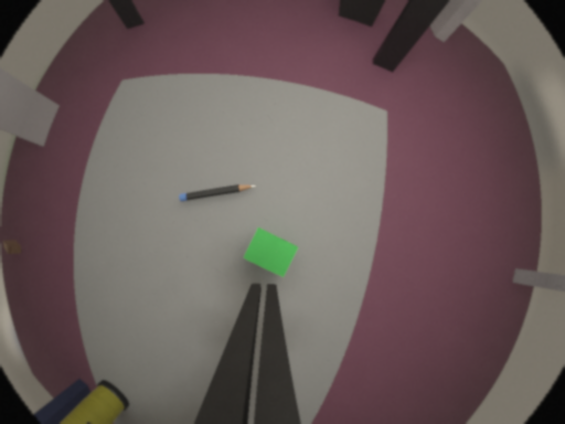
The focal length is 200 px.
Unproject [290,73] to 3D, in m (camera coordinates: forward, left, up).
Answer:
(1.062, -0.053, 0.884)

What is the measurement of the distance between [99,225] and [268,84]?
14.01 inches

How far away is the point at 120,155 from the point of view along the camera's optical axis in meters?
0.24

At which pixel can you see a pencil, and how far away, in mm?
[213, 192], 236 mm

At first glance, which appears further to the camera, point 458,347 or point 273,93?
point 458,347

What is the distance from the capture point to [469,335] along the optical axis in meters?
1.02

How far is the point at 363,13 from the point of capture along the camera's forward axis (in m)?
1.03

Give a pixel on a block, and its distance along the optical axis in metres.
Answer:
(270, 252), 0.222 metres

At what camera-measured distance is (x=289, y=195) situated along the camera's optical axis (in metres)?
0.25

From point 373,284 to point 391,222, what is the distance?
0.37 m

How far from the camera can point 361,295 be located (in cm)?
24.7

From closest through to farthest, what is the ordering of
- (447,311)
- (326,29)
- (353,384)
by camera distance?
(353,384)
(447,311)
(326,29)

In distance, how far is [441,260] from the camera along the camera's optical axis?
1.04 meters

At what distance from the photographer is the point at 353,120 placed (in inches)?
10.35

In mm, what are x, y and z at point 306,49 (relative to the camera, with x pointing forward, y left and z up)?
(1085, -169, 1161)

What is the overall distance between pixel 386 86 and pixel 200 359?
1670mm

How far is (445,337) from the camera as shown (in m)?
1.01

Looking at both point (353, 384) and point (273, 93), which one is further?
point (353, 384)

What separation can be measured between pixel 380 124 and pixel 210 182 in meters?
0.27
